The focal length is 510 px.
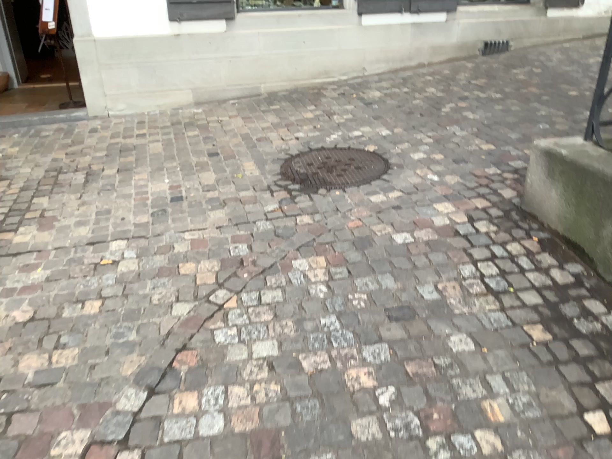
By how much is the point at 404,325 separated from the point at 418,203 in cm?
106

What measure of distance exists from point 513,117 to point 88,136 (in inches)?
139

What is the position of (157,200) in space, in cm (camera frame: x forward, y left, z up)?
(306, 87, 18)

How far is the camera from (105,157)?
379 cm

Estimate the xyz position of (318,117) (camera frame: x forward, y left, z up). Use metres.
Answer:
(4.44, -0.15, 0.99)

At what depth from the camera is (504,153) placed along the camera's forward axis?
350cm

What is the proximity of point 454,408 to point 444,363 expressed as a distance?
0.20 meters

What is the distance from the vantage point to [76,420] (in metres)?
1.65

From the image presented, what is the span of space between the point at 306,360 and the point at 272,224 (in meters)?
1.04

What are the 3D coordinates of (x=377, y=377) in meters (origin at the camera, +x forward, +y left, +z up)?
(1.79, -0.27, -0.52)

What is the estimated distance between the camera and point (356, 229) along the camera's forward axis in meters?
2.68

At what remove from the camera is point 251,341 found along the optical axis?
6.47ft

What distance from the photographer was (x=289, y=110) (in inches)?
185

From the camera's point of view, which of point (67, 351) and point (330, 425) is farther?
point (67, 351)

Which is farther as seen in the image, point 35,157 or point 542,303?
point 35,157

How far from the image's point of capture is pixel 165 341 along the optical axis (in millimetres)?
1978

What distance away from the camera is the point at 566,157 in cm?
245

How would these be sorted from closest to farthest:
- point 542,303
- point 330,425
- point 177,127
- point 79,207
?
point 330,425, point 542,303, point 79,207, point 177,127

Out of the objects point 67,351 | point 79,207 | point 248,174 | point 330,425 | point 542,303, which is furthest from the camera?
point 248,174

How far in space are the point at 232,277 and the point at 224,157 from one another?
154 cm

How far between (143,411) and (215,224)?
1260 mm

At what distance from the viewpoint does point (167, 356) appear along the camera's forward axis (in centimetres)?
191

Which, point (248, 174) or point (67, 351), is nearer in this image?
point (67, 351)
